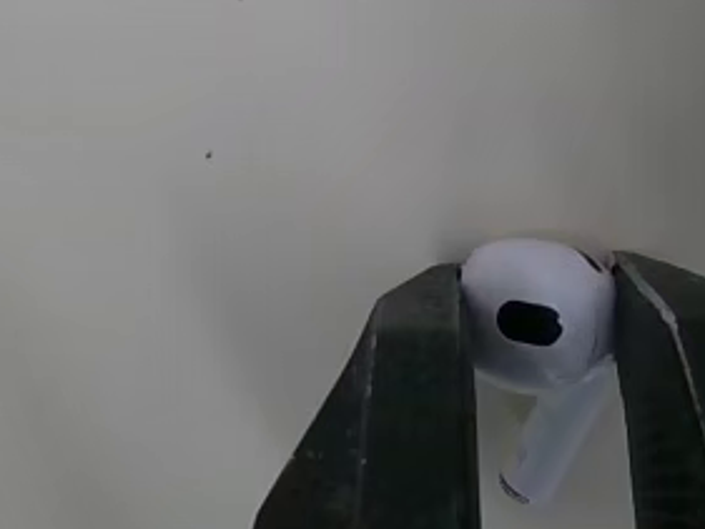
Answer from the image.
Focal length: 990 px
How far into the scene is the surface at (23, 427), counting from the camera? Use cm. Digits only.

12.1

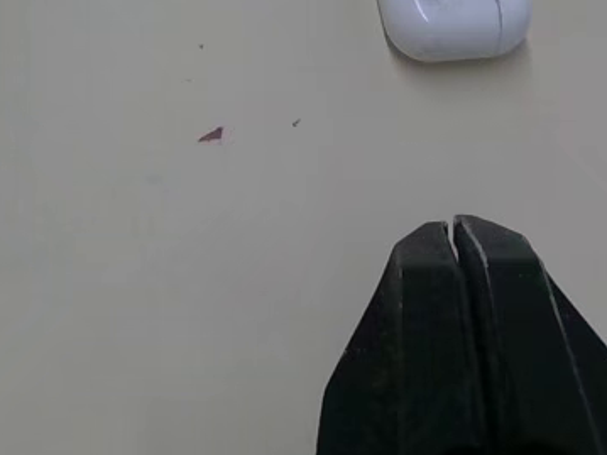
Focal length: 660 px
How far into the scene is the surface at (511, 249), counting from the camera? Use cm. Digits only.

7.7

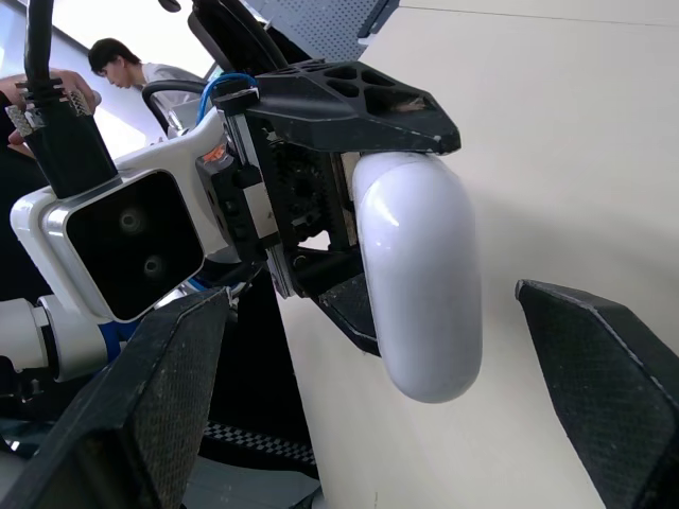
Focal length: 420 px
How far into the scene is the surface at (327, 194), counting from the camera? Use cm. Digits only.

14.9

